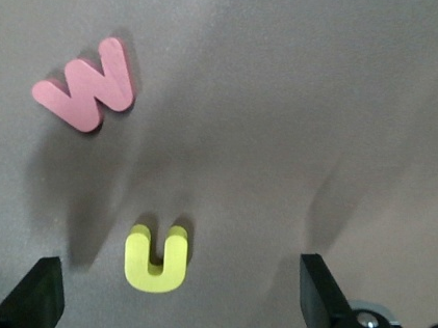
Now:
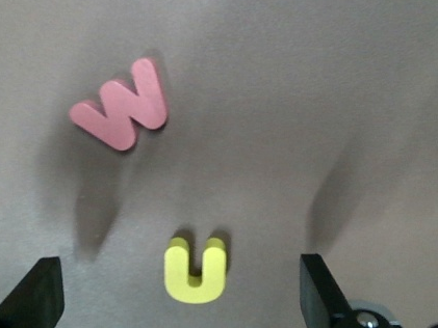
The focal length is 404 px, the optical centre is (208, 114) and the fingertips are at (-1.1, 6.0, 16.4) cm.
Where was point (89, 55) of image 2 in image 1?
[57, 33]
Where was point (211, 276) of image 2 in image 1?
[172, 265]
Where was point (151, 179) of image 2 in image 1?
[115, 163]
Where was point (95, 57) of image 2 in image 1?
[62, 35]
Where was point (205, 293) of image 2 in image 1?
[165, 281]
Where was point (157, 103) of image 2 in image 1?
[124, 84]
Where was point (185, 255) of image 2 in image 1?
[147, 242]
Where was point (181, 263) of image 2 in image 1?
[143, 250]
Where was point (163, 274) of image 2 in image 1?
[123, 261]
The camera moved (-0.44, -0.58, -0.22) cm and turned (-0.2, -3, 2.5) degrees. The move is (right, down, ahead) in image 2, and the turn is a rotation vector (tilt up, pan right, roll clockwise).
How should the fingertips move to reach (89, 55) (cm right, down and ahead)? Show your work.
Match in image 1: (57, 33)
Lens distortion: small
Without the rotation = (57, 33) rotated by (0.2, 3, -2.5) degrees = (77, 39)
Disparity in y = 39 - 55 = -16 px
Pixels from centre = 39 - 114 = -75 px
Depth = (focal length * move down - pixels from centre * move ahead) / disparity = (404 * (-0.58) - (-75) * (-0.22)) / (-16) = (-234.32 - 16.5) / (-16) = -250.82 / (-16) = 15.7 cm
Right of the camera = (x - centre x) * depth / focal length = (89 - 208) * 15.7 / 404 = -4.6 cm
Down from the camera = (y - centre y) * depth / focal length = (55 - 114) * 15.7 / 404 = -2.3 cm
Offset = (right, down, depth) - fingertips = (-4.6, -2.3, 15.7) - (-1.1, 6.0, 16.4) = (-3.5, -8.3, -0.7) cm
Would closing now pinch that exact spot? no
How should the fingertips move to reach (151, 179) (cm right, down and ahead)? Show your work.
Match in image 1: (115, 163)
Lens distortion: small
Without the rotation = (115, 163) rotated by (0.2, 3, -2.5) degrees = (139, 165)
Disparity in y = 165 - 179 = -14 px
Pixels from centre = 165 - 114 = 51 px
Depth = (focal length * move down - pixels from centre * move ahead) / disparity = (404 * (-0.58) - 51 * (-0.22)) / (-14) = (-234.32 - (-11.22)) / (-14) = -223.1 / (-14) = 15.9 cm
Right of the camera = (x - centre x) * depth / focal length = (151 - 208) * 15.9 / 404 = -2.2 cm
Down from the camera = (y - centre y) * depth / focal length = (179 - 114) * 15.9 / 404 = 2.6 cm
Offset = (right, down, depth) - fingertips = (-2.2, 2.6, 15.9) - (-1.1, 6.0, 16.4) = (-1.1, -3.4, -0.5) cm
Would closing now pinch that exact spot? no
